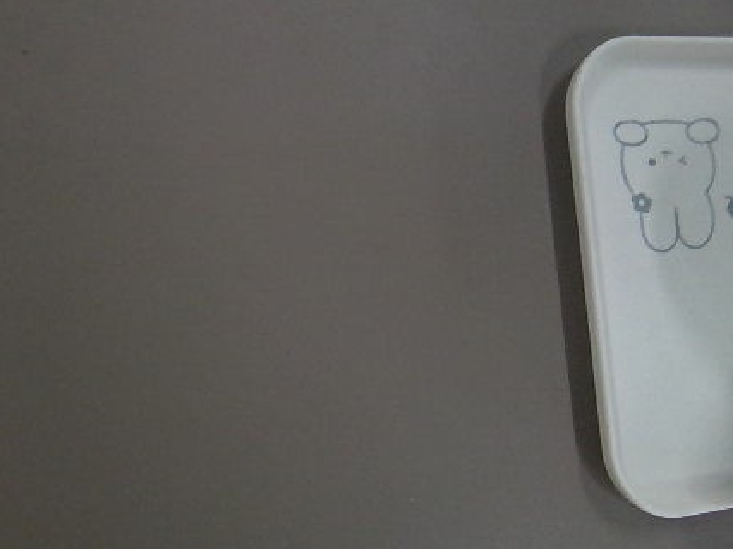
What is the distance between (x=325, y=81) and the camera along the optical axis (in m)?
0.344

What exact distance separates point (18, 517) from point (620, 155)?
308 mm

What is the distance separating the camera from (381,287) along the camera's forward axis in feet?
1.132

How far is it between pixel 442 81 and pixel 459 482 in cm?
17.7

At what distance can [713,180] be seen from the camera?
0.408 metres

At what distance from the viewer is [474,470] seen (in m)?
0.352

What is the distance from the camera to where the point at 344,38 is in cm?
34.9

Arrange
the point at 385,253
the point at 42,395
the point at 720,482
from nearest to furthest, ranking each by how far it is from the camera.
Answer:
the point at 42,395
the point at 385,253
the point at 720,482

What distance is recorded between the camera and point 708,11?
417 mm

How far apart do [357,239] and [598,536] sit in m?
0.177

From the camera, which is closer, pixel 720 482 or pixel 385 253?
pixel 385 253

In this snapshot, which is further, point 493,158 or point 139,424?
point 493,158

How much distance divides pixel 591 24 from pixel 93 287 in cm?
25.9

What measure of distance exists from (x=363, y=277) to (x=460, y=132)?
0.262 ft

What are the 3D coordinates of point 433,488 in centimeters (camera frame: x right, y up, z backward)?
(2.9, -9.3, -34.5)

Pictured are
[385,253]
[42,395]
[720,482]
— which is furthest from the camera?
[720,482]

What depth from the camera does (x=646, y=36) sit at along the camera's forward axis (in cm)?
40.3

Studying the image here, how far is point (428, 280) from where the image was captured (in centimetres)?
35.3

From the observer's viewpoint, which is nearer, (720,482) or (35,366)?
(35,366)

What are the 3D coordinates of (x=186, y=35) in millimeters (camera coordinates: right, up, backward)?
(-73, 97, -325)

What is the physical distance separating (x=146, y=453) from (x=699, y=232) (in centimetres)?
28.0

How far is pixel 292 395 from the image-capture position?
0.327 metres

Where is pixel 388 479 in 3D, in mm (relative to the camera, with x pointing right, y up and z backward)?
(10, -88, -338)
